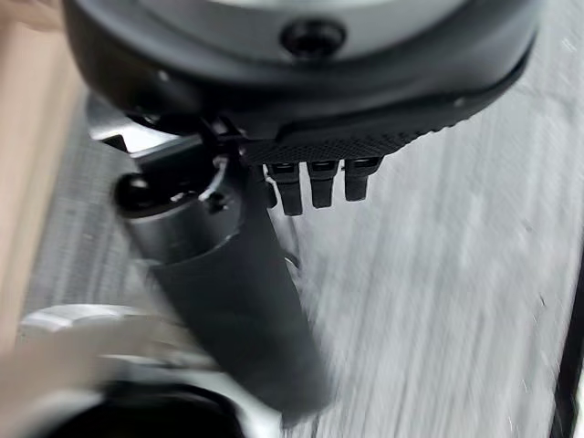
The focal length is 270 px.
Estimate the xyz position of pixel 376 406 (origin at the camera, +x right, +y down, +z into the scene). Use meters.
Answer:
(0.180, 0.379, 0.590)

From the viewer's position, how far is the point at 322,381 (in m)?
0.131

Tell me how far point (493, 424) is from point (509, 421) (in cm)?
3.7

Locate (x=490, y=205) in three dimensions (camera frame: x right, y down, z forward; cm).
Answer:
(43.9, -4.9, 61.3)

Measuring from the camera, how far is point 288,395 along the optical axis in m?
0.119

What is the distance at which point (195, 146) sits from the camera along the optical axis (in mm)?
66

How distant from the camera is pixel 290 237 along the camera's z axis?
0.614m

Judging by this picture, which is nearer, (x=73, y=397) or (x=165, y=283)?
(x=165, y=283)

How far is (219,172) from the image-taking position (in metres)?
0.068

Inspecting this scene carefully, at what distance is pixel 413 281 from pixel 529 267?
253 mm

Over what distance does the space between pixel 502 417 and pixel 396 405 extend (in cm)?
22.7

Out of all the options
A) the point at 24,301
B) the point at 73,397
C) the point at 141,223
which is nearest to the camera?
the point at 141,223

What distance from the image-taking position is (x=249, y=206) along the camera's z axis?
76 mm

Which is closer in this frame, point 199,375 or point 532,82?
point 199,375

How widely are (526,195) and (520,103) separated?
0.695 ft

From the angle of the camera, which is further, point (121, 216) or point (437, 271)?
point (437, 271)

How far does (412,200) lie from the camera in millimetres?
616

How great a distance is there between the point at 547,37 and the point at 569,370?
754 millimetres

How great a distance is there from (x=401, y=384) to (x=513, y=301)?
0.302 m

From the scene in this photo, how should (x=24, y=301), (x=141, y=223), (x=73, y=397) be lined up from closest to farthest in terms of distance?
(x=141, y=223) → (x=73, y=397) → (x=24, y=301)

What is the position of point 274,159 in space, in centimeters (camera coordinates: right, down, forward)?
(-0.5, -1.9, 7.5)

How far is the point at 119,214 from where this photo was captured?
0.067 m

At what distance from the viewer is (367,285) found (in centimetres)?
60.6
